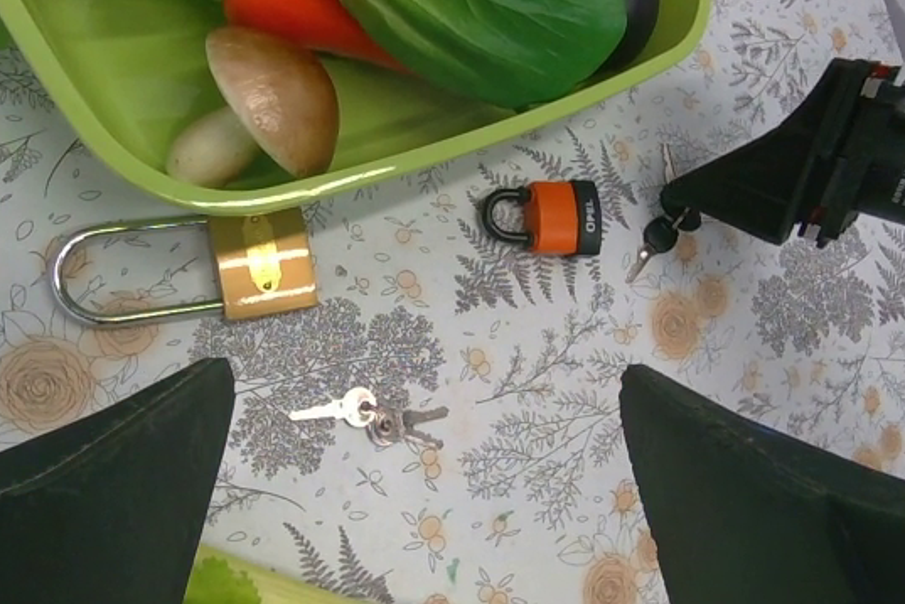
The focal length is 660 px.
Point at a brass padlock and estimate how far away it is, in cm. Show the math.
Pixel: (265, 269)
Edge pixels: (49, 279), (312, 261)
Size in pixels = √((312 - 49)² + (279 - 261)²) = 264 px
Actual size ≈ 11.4 cm
Distance = focal length · actual size / size in pixels = 660 · 11.4 / 264 = 28.5 cm
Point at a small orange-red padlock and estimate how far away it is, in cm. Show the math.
Pixel: (565, 226)
Edge pixels: (481, 218), (600, 218)
Size in pixels = 600 - 481 = 119 px
Actual size ≈ 7.3 cm
Distance = focal length · actual size / size in pixels = 660 · 7.3 / 119 = 40.5 cm
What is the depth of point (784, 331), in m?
0.485
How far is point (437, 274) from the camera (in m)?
0.368
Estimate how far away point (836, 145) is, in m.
0.339
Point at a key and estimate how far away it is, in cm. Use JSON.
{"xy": [354, 407], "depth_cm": 33.9}
